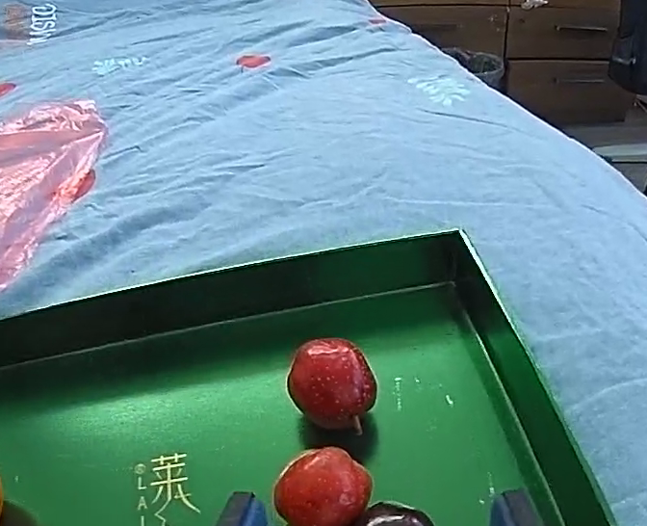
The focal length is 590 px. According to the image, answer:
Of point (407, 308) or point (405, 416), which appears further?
point (407, 308)

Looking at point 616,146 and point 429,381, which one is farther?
point 616,146

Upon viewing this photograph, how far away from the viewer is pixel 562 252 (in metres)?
0.309

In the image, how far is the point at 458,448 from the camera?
8.71 inches

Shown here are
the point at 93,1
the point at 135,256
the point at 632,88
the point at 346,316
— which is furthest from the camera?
the point at 632,88

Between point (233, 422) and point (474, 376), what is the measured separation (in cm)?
10.6

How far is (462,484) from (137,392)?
15.0cm

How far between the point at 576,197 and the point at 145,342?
27.6 centimetres

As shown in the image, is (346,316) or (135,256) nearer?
(346,316)

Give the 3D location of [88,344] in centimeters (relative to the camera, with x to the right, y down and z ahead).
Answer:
(-12.0, 3.8, 28.2)

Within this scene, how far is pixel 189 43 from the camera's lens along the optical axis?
764 millimetres

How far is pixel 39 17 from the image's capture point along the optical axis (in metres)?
0.983

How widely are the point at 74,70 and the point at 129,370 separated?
2.003ft

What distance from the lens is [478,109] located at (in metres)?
0.502

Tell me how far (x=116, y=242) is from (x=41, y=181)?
12.4 cm

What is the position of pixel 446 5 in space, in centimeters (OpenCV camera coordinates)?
(30.4, -68.6, 143.3)

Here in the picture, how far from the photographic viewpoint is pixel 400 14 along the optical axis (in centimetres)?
143.6

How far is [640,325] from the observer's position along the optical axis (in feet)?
0.830

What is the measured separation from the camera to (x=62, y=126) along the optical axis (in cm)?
54.0

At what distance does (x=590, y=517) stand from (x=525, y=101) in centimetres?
162.4

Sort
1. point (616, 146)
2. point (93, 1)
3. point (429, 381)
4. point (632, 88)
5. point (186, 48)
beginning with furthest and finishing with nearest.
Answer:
point (616, 146)
point (632, 88)
point (93, 1)
point (186, 48)
point (429, 381)

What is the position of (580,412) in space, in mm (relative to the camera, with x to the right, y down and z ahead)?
(105, 60, 222)

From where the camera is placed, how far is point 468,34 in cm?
148.1
